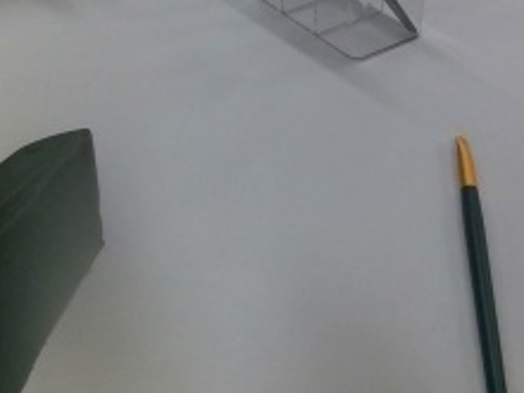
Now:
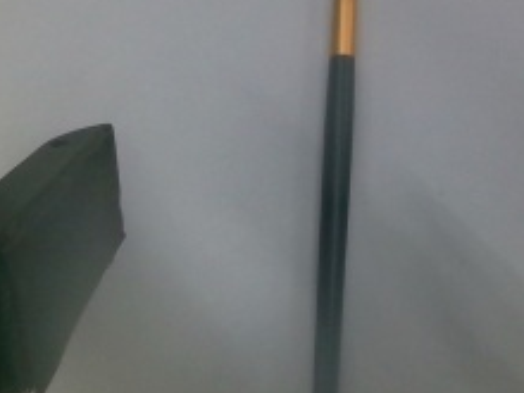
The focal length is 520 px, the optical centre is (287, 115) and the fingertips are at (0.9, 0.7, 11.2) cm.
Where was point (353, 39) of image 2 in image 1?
[474, 177]
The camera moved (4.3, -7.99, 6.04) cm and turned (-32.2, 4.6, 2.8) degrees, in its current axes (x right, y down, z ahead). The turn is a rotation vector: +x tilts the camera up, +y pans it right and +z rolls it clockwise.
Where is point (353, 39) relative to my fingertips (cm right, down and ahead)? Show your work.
In image 1: (474, 177)
Lens distortion: small
With the camera's turn undone = (474, 177) rotated by (32.2, -4.6, -2.8) degrees = (439, -139)
Parallax in y = -139 - 39 = -178 px
Pixels from centre = -139 - 115 = -254 px
Depth = (focal length * move down - pixels from centre * move ahead) / parallax = (520 * (-7.99) - (-254) * 6.04) / (-178) = (-4154.8 - (-1534.16)) / (-178) = -2620.64 / (-178) = 14.7 cm
Right of the camera = (x - centre x) * depth / focal length = (353 - 287) * 14.7 / 520 = 1.9 cm
Down from the camera = (y - centre y) * depth / focal length = (39 - 115) * 14.7 / 520 = -2.1 cm
Offset = (right, down, depth) - fingertips = (1.9, -2.1, 14.7) - (0.9, 0.7, 11.2) = (1.0, -2.8, 3.5) cm
Between the fingers? no
